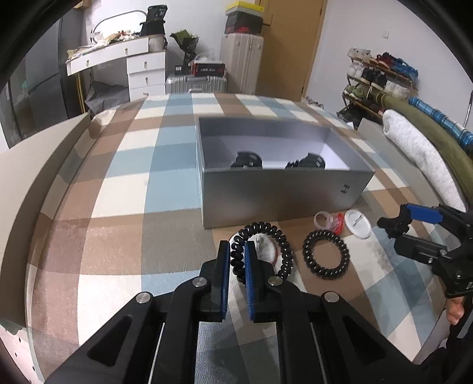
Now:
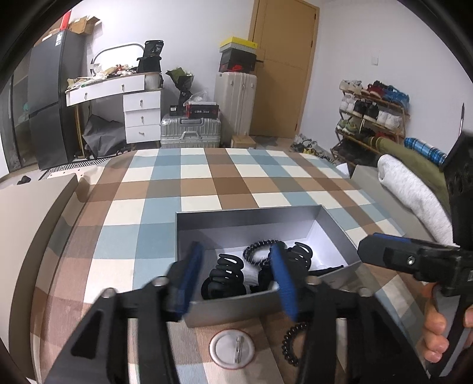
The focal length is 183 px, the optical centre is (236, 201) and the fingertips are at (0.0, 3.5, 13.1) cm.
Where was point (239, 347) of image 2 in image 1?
[259, 249]
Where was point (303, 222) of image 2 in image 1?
[314, 142]
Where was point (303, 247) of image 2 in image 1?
[316, 157]
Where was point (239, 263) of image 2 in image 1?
[258, 159]
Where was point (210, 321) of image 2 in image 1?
[226, 220]
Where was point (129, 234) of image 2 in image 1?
[144, 155]
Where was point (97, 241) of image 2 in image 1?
[110, 163]
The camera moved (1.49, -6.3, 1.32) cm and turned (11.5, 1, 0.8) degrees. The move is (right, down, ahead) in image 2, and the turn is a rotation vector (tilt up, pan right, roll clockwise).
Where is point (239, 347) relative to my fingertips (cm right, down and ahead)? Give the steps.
Same point in image 1: (259, 249)
Lens distortion: too large to triangulate
Depth ≈ 12.5 cm
Right of the camera ≈ 0.2 cm
Down from the camera ≈ 13.1 cm
Offset = (right, down, depth) - fingertips = (0.2, 13.1, 12.5) - (0.0, 3.5, 13.1) = (0.2, 9.6, -0.6) cm
If I closed now, would that point be between the fingertips? no
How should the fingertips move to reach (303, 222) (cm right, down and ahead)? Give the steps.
Same point in image 1: (314, 142)
Lens distortion: too large to triangulate
Depth ≈ 22.8 cm
Right of the camera ≈ 8.8 cm
Down from the camera ≈ 2.8 cm
Offset = (right, down, depth) - fingertips = (8.8, 2.8, 22.8) - (0.0, 3.5, 13.1) = (8.8, -0.7, 9.7) cm
If I closed now, would that point be between the fingertips? no
